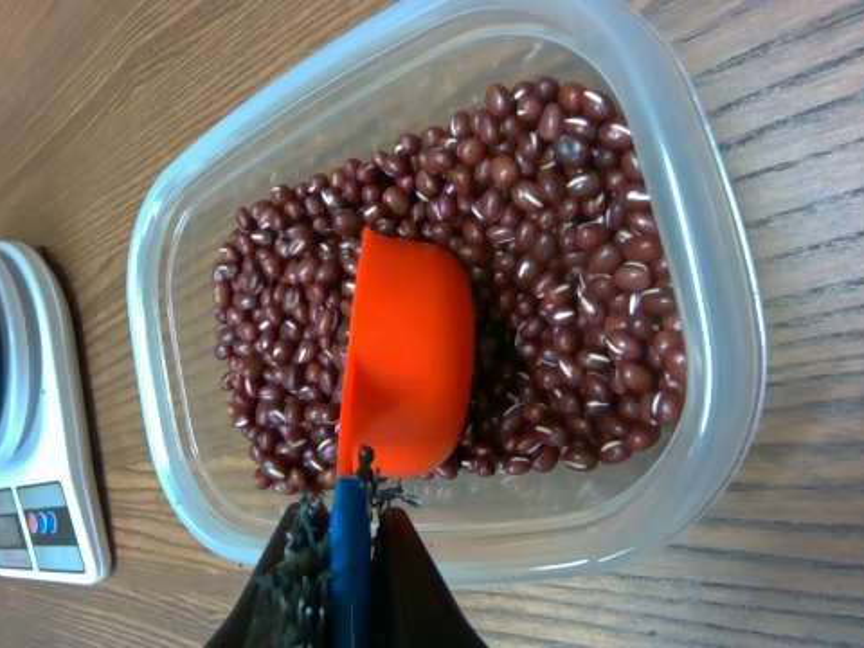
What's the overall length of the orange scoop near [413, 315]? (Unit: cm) 5.5 centimeters
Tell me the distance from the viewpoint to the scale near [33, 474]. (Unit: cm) 35.3 centimeters
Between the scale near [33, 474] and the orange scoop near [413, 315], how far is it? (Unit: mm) 323 millimeters
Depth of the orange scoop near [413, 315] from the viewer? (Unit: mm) 130 millimeters
